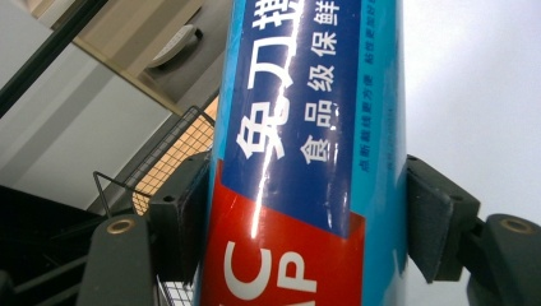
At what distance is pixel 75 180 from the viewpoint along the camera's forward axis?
1294mm

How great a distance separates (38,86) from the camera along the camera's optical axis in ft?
3.38

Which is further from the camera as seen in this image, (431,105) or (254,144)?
(431,105)

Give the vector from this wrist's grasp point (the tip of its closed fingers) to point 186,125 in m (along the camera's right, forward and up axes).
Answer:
(-0.154, 0.363, 0.055)

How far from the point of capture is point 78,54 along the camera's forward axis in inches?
41.06

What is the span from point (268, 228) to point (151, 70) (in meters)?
1.91

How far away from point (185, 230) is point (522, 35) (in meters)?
0.37

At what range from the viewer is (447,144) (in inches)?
10.64

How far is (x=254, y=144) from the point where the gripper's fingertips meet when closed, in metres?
0.05

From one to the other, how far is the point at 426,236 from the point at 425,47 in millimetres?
320

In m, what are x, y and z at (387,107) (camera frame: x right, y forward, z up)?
(0.031, 0.073, 0.012)

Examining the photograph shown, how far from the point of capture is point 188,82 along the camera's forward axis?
152.1cm

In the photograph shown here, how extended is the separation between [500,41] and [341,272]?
34.8 cm

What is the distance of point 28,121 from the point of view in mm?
1070

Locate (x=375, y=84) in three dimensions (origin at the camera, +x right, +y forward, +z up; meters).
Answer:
(0.027, 0.072, 0.018)

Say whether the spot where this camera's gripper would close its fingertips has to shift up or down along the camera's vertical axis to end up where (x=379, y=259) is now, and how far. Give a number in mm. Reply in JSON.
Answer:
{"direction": "down", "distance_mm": 18}

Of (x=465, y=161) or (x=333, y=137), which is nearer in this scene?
(x=333, y=137)

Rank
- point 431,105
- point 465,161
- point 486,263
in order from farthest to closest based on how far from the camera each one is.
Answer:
1. point 431,105
2. point 465,161
3. point 486,263

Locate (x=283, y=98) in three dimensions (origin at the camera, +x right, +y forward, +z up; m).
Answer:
(0.003, 0.071, 0.014)

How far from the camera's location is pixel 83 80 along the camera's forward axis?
3.599 feet

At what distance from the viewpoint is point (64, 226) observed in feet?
4.09

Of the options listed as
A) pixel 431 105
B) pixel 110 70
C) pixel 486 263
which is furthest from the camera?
pixel 110 70

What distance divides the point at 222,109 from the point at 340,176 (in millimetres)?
38

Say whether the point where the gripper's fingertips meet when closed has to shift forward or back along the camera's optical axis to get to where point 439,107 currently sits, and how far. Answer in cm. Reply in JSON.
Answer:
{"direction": "forward", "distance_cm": 17.5}

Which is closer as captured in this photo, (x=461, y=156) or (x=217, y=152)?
(x=217, y=152)

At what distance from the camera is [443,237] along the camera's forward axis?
0.07 meters

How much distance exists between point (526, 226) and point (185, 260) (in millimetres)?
83
